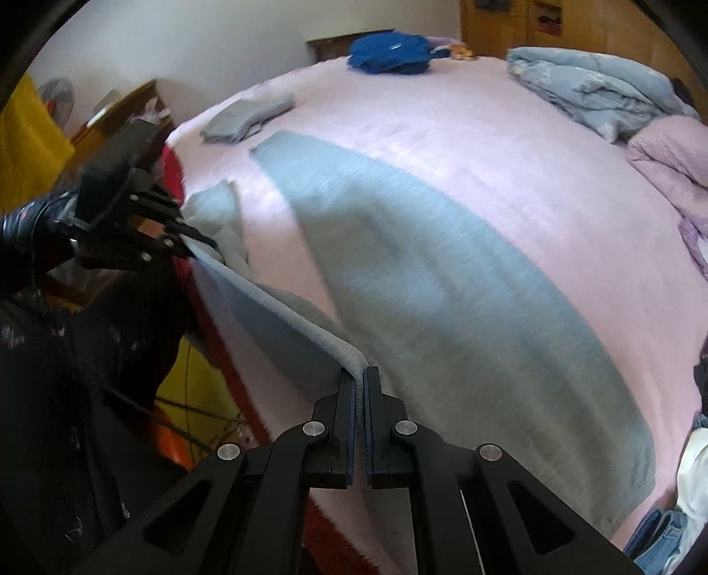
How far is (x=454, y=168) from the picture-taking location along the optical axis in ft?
1.10

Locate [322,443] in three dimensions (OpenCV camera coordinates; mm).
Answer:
(-11, 42, 75)

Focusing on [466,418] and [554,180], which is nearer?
[466,418]

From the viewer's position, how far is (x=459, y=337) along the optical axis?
21.8 cm

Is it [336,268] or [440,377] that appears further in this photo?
[336,268]

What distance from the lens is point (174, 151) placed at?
1.997 feet

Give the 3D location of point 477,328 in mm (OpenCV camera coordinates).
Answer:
(102, 22, 220)

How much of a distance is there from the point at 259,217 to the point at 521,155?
0.42 m

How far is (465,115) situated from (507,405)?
0.53 metres

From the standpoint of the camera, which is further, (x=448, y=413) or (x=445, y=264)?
(x=445, y=264)

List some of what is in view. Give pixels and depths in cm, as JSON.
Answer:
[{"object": "pink bed cover", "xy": [443, 133], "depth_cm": 38.9}, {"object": "light grey-blue garment", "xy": [443, 283], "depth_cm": 24.6}]

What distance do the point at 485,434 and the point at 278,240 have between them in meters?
0.29

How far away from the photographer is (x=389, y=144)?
38.3cm

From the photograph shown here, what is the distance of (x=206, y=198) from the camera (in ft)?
1.23

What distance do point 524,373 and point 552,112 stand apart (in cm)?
71.7

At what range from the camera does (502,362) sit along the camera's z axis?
0.20 metres

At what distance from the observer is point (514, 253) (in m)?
0.25

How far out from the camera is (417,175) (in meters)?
0.33
